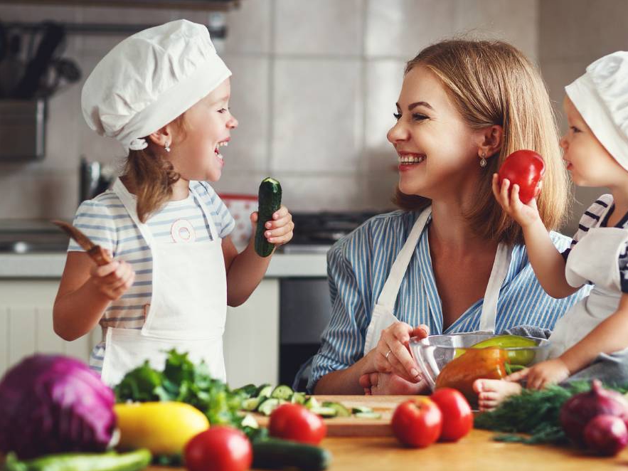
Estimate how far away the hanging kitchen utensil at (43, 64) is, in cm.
306.4
